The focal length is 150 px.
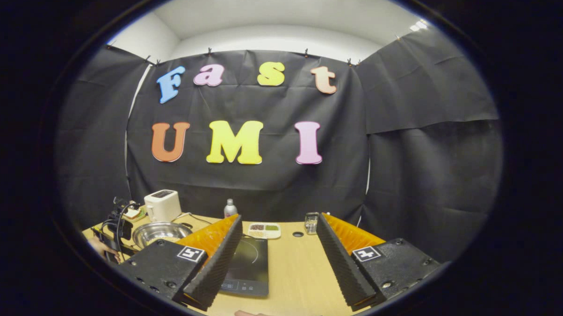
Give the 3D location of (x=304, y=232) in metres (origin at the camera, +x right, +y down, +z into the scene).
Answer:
(0.115, 0.420, 0.664)

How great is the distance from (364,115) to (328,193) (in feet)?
2.253

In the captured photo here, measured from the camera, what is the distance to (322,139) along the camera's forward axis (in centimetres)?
94.0

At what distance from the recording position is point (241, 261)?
0.369 m

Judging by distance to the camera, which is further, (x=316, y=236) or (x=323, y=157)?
(x=323, y=157)

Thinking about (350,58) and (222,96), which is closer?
(222,96)

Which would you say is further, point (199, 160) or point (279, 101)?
point (279, 101)

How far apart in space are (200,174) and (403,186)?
121.6 cm

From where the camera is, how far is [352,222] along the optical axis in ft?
3.093

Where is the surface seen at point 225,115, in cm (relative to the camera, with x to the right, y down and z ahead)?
(-37.3, -31.8, 92.0)

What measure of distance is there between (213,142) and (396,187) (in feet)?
3.790

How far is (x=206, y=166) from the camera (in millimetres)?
889

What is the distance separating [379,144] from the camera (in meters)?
0.820

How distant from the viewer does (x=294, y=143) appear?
947 millimetres

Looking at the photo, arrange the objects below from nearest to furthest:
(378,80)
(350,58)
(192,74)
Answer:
(378,80)
(192,74)
(350,58)

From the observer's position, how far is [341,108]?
37.77 inches

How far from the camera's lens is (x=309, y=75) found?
996mm

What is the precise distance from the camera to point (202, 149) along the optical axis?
0.884 metres

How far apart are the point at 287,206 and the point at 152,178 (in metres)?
1.023

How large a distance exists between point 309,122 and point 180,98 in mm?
972

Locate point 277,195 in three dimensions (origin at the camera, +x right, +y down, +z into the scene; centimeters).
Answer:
(-2.2, 27.1, 92.6)

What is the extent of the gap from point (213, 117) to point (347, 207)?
115.7 cm

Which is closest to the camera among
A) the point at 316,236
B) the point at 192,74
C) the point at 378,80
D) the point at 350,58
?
the point at 316,236
